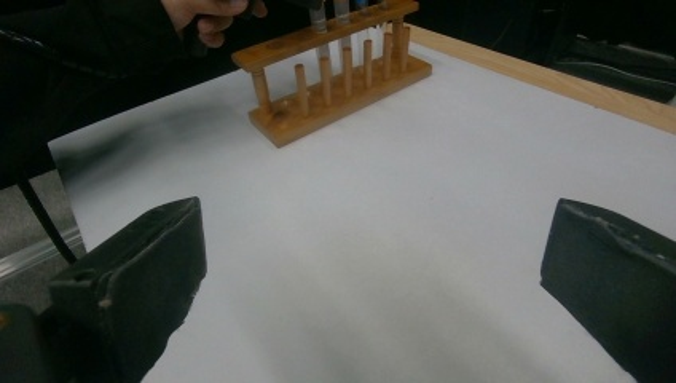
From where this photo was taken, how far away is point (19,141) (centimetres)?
30.4
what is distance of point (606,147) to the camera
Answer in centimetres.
33.9
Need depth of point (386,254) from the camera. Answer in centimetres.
26.8
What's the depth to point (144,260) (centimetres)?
6.4
